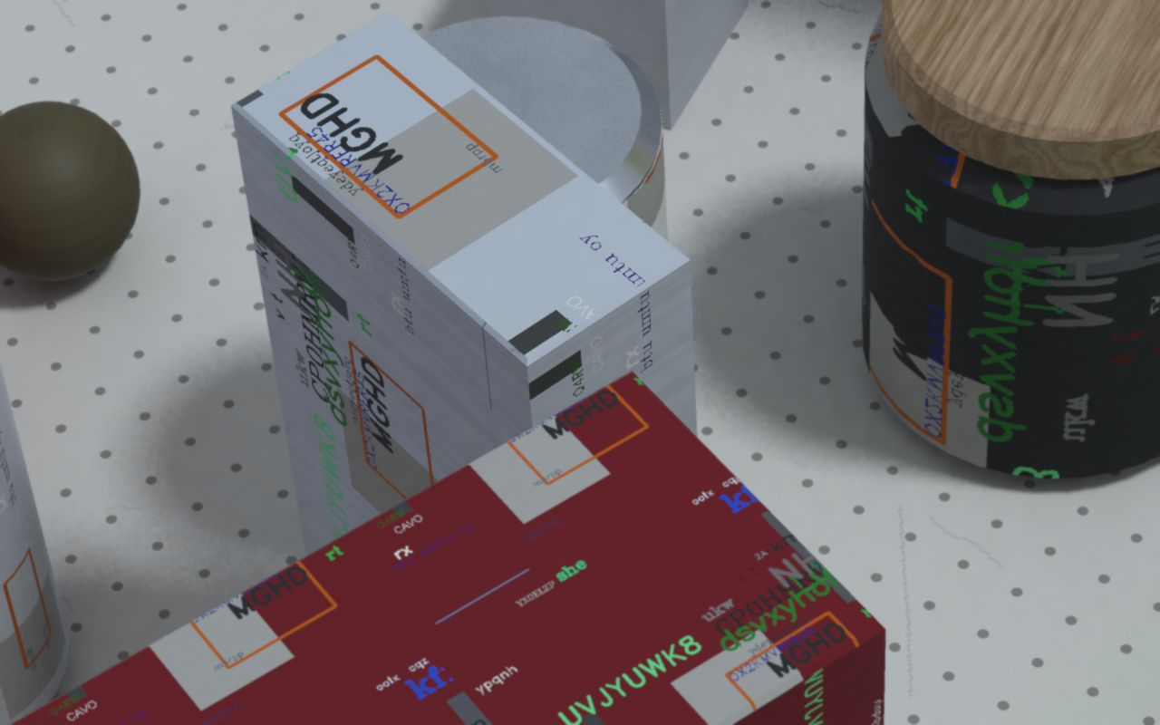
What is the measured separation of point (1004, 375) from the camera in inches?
31.87

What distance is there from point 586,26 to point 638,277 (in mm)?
274

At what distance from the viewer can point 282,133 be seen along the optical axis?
667 millimetres

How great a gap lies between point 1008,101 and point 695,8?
161 mm

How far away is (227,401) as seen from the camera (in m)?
0.87

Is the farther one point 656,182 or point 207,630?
point 656,182

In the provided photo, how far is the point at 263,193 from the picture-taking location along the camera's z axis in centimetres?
68.4

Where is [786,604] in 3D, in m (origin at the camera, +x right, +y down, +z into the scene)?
(0.027, 0.031, 0.479)

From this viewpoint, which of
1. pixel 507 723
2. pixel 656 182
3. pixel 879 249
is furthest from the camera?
pixel 879 249

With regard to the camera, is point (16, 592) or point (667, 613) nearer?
point (667, 613)

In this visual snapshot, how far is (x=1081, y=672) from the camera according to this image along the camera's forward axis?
2.636 feet

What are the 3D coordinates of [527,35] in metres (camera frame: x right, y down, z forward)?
(-0.011, -0.068, 0.767)

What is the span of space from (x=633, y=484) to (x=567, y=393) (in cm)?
14.9

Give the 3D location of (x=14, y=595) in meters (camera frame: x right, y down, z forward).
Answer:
(-0.118, 0.049, 0.775)

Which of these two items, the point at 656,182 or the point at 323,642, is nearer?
the point at 323,642

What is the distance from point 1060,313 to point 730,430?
9.6 centimetres

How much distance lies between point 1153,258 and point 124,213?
0.814 feet

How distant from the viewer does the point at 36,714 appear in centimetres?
47.3

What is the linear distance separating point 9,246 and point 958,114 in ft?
0.78

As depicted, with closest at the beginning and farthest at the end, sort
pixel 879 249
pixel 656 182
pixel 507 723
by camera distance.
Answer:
pixel 507 723
pixel 656 182
pixel 879 249

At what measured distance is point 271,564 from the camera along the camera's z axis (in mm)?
834

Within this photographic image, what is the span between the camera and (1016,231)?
0.78 m

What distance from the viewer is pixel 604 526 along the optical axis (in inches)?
19.26
